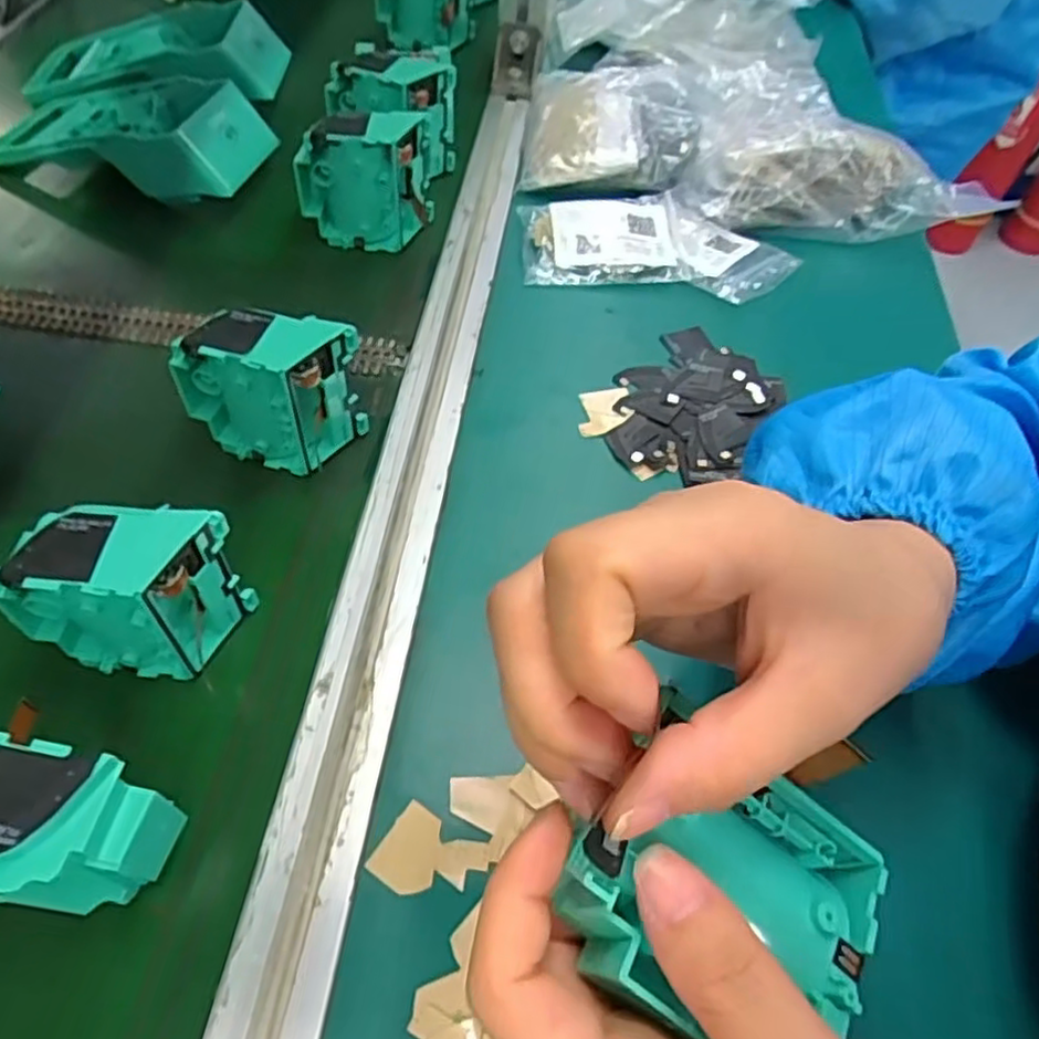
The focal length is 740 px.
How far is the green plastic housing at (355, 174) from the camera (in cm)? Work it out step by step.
Endpoints: (371, 112), (371, 252)
Actual size ≈ 8.9 cm
Size in the image = 252 - 112 = 140 px
Depth = focal length * actual size / size in the image = 740 * 8.9 / 140 = 47.0 cm
